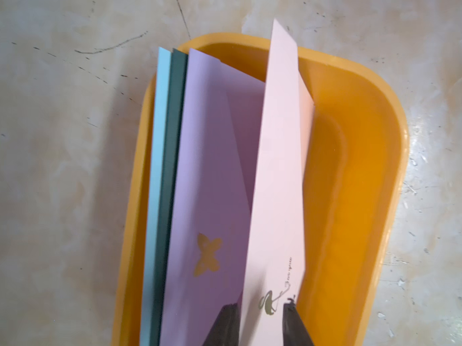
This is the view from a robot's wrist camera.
Would taping a card over the left half of the image leave the storage box at pixel x=395, y=145 mostly uncovered?
A. yes
B. no

A

Suppose the storage box at pixel x=395, y=145 moved straight down the image without any sideways drift. Would it end up in the left half of the frame?
A. no
B. yes

A

